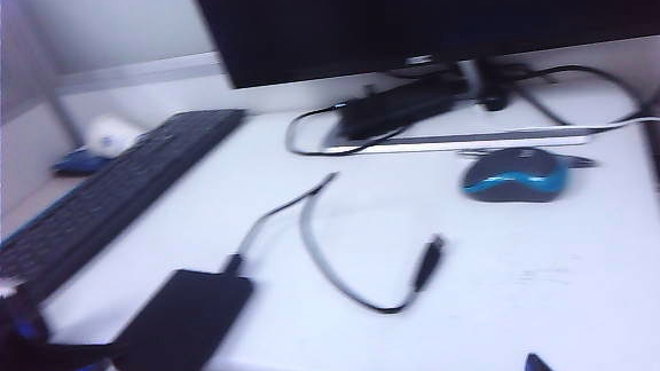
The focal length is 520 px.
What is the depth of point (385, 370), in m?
0.350
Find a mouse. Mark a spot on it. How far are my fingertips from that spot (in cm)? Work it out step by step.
Where the fingertips would meet: at (324, 362), depth: about 9.6 cm
Mouse: at (510, 173), depth: about 46.0 cm
Ahead = object depth - fingertip depth = 46.0 - 9.6 = 36.4 cm
Right of the fingertips: about 13.0 cm
Down from the fingertips: about -2.5 cm
Straight-line distance = sqrt(ahead^2 + right^2 + down^2) = sqrt(36.4^2 + 13.0^2 + (-2.5)^2) = 38.7 cm
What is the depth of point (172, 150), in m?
0.725
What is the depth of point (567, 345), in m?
0.332
